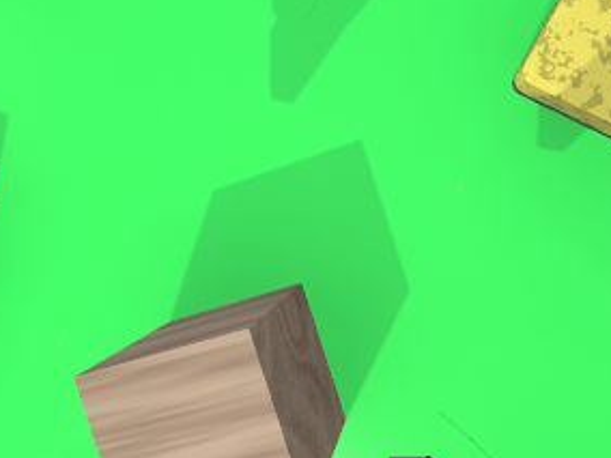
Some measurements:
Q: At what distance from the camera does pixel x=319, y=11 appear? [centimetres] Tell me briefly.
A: Looks like 20.8 cm.
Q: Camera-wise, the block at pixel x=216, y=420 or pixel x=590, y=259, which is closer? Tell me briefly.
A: Closer: the block at pixel x=216, y=420
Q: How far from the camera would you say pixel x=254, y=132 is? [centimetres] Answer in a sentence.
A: It's 21.6 cm away.
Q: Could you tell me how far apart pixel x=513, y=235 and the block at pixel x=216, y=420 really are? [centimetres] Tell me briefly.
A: About 10.2 cm, straight-line.
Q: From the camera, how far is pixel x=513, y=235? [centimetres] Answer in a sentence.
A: The depth is 20.4 cm.
